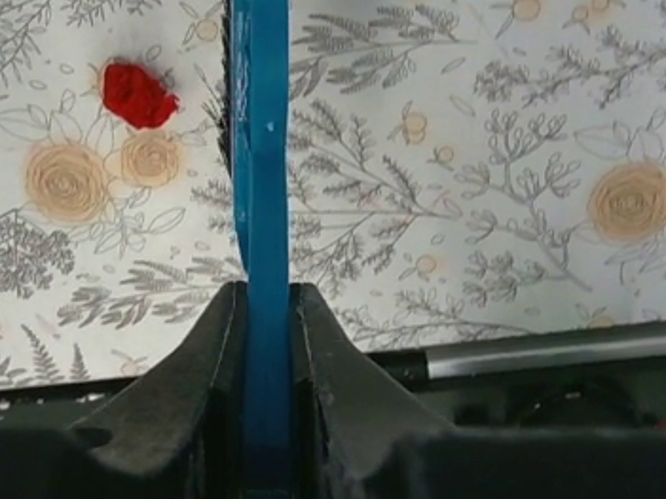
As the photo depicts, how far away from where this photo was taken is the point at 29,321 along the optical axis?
0.367 metres

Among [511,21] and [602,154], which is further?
[602,154]

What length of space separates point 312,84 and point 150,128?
74 mm

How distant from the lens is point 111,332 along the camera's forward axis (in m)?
0.371

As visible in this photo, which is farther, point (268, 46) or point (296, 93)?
point (296, 93)

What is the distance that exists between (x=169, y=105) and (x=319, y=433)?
259mm

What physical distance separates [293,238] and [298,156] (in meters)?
0.041

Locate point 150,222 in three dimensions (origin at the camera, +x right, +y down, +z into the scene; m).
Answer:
(-0.086, -0.013, 0.346)

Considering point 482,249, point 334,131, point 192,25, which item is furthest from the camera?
point 482,249

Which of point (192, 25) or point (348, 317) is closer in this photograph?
point (192, 25)

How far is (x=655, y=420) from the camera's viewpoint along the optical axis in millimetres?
383

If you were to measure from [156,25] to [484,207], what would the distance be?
0.168m

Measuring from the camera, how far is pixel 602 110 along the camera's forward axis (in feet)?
1.086

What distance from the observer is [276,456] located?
0.119m

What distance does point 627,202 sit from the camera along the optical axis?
349 mm

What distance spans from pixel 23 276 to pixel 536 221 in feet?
0.811

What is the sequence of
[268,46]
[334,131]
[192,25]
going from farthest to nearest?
1. [334,131]
2. [192,25]
3. [268,46]

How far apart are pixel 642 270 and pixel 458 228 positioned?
9.1cm

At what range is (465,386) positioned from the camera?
0.382 metres

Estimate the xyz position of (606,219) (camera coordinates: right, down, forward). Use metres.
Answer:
(0.125, -0.014, 0.353)

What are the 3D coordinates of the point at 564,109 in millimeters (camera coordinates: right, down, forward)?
(101, -62, 330)

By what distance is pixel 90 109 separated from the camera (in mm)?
322

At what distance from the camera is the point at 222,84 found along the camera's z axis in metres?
0.320
